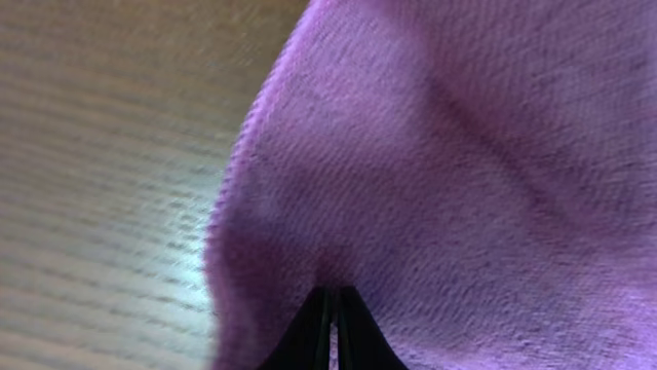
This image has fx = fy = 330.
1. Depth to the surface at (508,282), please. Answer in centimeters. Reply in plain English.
Depth: 9.5 cm.
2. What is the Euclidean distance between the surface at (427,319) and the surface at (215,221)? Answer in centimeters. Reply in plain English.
Around 6.7 cm.
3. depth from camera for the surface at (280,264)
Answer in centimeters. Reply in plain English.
The camera is 9.7 cm from the surface at (280,264).
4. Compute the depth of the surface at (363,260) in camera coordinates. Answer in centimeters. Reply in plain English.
The camera is 9.6 cm from the surface at (363,260).
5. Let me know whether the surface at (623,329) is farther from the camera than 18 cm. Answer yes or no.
no
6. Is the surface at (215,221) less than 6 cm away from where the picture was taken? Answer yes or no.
no
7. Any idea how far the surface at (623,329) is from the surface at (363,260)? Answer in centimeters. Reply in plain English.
Roughly 7.5 cm.
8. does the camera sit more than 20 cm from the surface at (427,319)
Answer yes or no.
no
